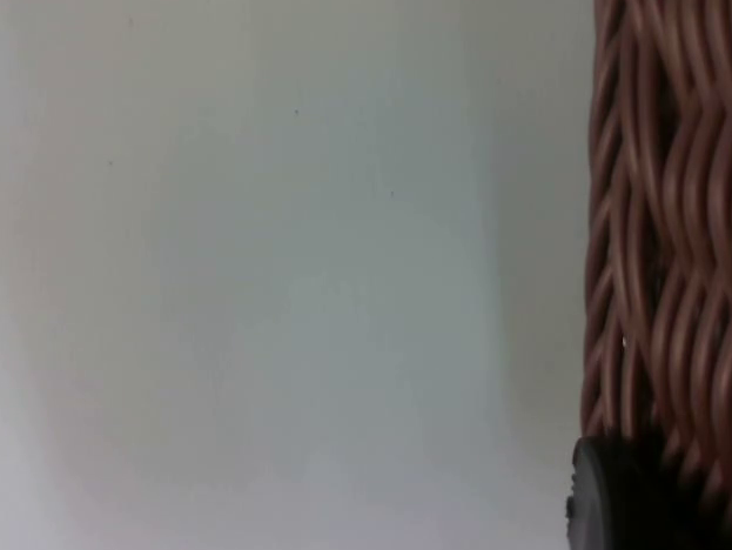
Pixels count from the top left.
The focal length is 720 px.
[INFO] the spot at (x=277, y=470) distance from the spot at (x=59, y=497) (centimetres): 7.0
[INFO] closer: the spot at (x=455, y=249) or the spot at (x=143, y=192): spot at (x=143, y=192)
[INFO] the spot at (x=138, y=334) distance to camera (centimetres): 23.0
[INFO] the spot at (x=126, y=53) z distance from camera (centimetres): 21.8
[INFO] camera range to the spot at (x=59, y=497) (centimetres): 22.8
